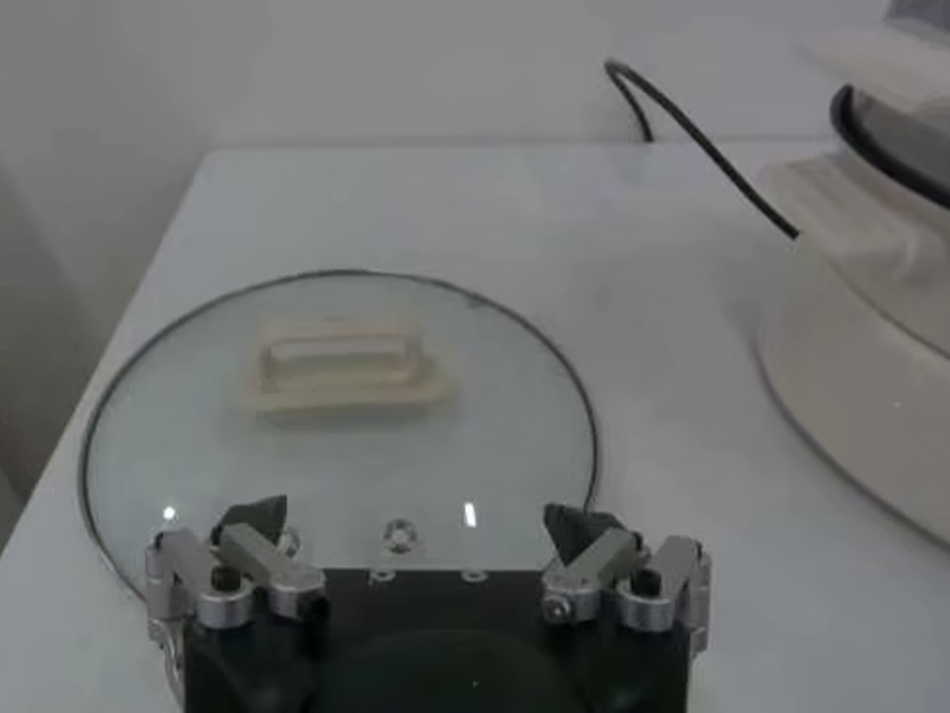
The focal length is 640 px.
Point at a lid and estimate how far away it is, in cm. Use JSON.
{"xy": [421, 473], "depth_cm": 32.8}
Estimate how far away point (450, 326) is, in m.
0.415
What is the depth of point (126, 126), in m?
0.617
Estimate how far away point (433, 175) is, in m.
0.583
